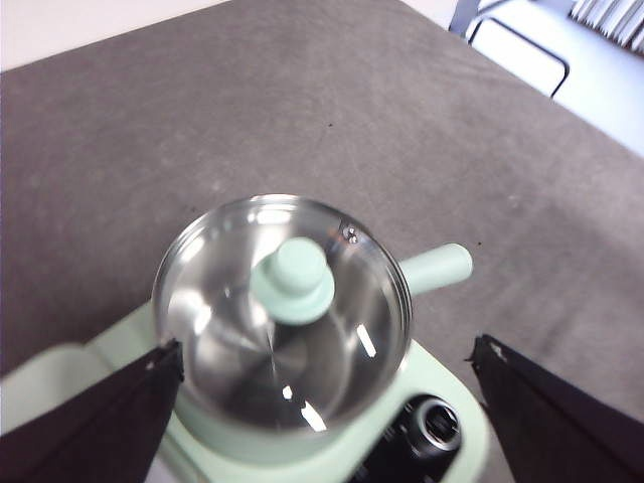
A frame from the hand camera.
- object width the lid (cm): 15.2
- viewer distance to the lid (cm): 25.4
